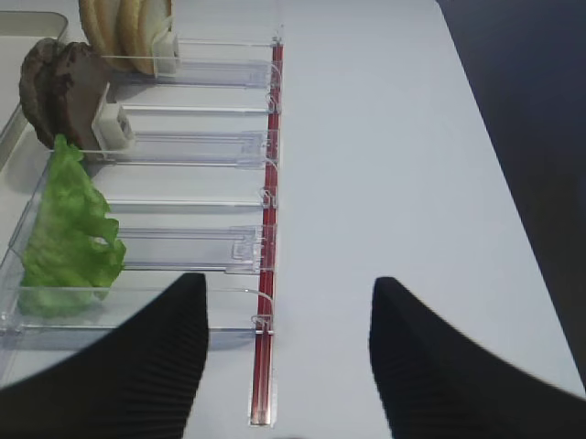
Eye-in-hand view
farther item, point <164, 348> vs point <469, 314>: point <469, 314>
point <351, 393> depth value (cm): 27.9
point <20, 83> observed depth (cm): 32.3
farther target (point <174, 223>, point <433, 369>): point <174, 223>
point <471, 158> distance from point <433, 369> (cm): 35.5
